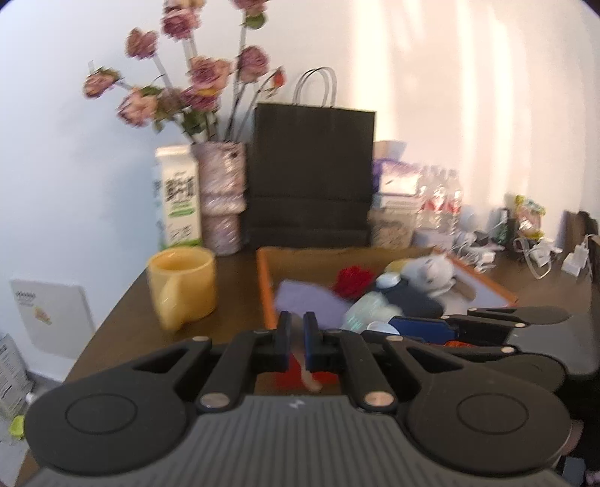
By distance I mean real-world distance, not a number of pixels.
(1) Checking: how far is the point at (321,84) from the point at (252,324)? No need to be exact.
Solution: 23 inches.
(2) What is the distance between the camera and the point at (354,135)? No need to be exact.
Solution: 21 inches.
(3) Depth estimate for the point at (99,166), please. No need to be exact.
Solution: 23 inches.
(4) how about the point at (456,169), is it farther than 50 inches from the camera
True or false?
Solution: False.
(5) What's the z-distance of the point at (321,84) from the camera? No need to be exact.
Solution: 24 inches.
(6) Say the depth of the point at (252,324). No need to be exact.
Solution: 15 inches.
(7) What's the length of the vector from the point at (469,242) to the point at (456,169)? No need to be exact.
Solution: 9 inches.
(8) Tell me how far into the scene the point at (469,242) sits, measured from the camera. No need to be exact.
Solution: 29 inches.
